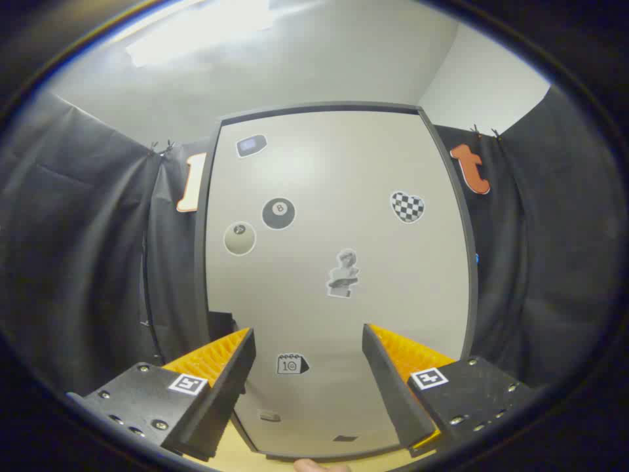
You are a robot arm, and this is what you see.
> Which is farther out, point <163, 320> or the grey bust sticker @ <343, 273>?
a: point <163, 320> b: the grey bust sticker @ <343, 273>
a
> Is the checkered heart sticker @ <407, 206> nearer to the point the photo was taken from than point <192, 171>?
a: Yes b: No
a
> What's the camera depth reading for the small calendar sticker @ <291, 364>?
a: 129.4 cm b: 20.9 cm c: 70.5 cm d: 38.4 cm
b
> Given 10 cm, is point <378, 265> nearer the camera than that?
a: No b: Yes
a
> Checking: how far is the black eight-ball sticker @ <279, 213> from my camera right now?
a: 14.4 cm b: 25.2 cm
b
